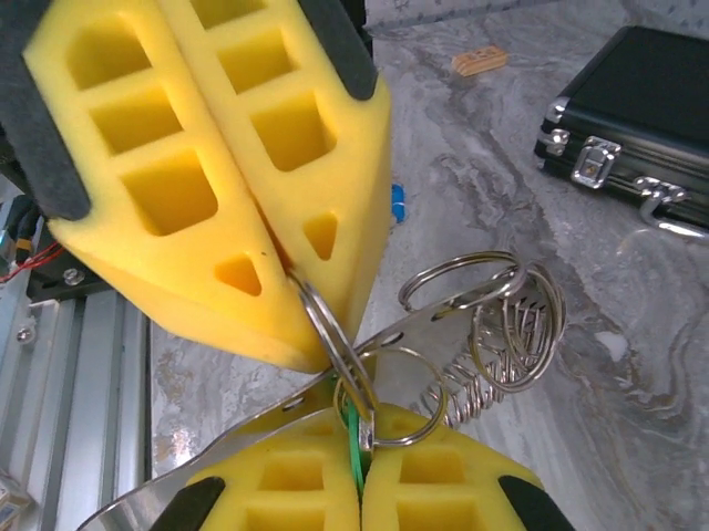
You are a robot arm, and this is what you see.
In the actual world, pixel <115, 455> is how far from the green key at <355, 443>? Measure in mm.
Roughly 238 millimetres.
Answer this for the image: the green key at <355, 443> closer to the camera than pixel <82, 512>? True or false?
true
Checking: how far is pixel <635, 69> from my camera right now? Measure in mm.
About 376 millimetres.
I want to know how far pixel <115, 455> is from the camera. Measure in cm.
24.8 centimetres or so.
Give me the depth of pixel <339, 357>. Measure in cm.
Around 6.0 centimetres.
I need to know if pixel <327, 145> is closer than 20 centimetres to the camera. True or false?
true
